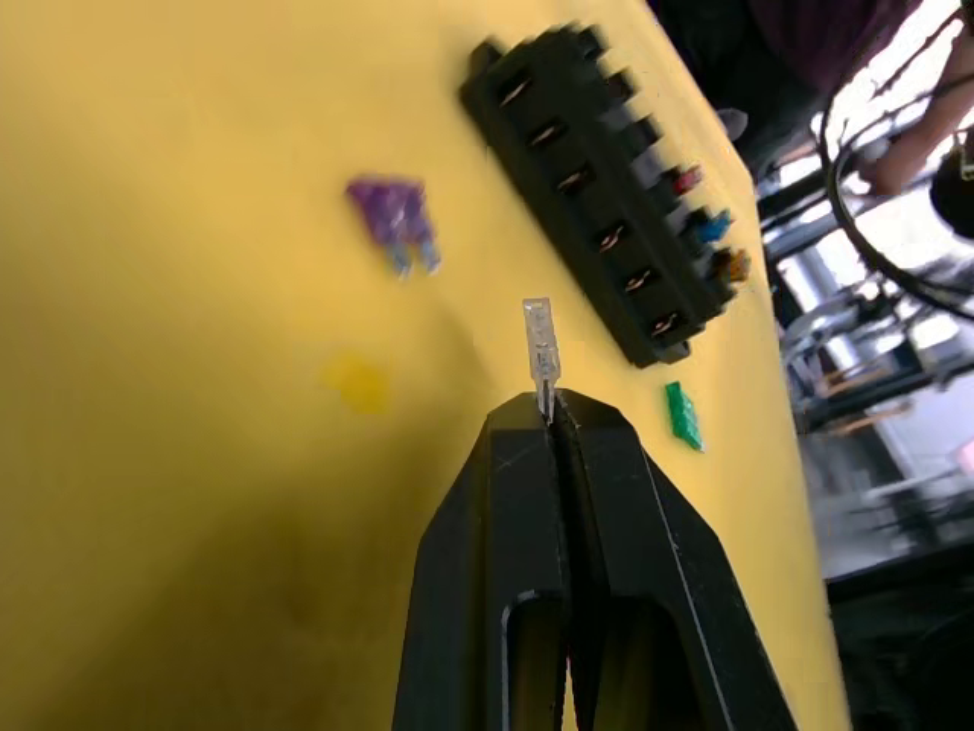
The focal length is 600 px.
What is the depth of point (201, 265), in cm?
8.1
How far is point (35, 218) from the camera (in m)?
0.067
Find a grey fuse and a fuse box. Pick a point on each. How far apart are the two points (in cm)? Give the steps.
Grey fuse: at (539, 343), depth ≈ 10.2 cm
Fuse box: at (601, 217), depth ≈ 16.2 cm
Gap in the image plane ≈ 4.2 cm
Depth gap = 16.2 - 10.2 = 6.0 cm
Straight-line distance = √(gap in the image plane² + depth gap²) = √(4.2² + 6.0²) = 7.3 cm
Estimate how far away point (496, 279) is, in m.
0.134
